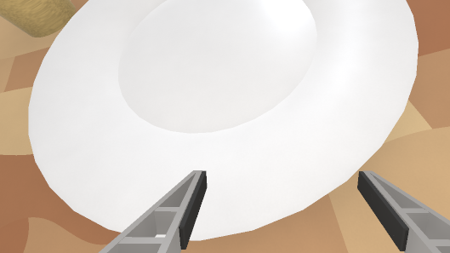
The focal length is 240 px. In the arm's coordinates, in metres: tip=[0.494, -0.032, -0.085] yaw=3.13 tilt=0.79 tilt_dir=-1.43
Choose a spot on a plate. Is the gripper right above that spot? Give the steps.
Plate: at (225, 81)
Where the gripper would land if lowered straight down: (283, 184)
Error right in the image ≈ -0.034 m
Error up in the image ≈ 0.068 m
Image right, in the arm's axes = (cos(yaw), sin(yaw)) = (cos(3.13), sin(3.13)) = (-1.000, 0.012)
Image up, in the arm's axes = (-sin(yaw), cos(yaw)) = (-0.012, -1.000)
Move = error right × image right + error up × image up = -0.034 × (-1.000, 0.012) + 0.068 × (-0.012, -1.000) = (0.033, -0.068) m
Target = tip + move = (0.494, -0.032) + (0.033, -0.068) = (0.527, -0.100) m
Length of the move = √(0.033² + (-0.068)²) = 0.076 m
Lined up (within 0.02 m)? 0.076 ≥ 0.02, so no
